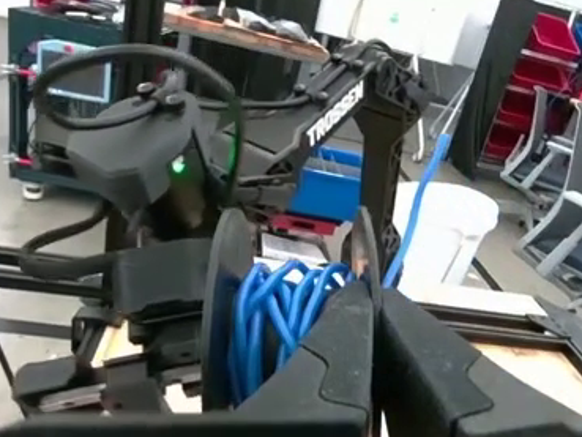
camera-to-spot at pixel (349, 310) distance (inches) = 3.5
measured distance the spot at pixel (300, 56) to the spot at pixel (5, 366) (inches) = 74.4
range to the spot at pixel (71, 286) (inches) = 28.4
